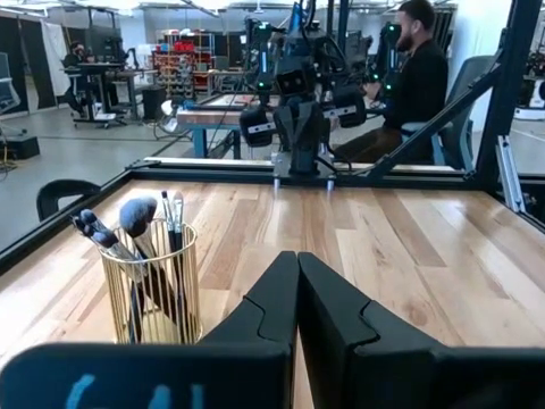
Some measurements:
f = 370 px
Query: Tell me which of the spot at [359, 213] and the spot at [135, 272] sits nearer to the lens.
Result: spot at [135, 272]
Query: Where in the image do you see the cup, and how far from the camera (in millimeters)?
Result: [149, 289], 279 millimeters
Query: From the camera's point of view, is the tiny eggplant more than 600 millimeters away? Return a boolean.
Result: no tiny eggplant visible
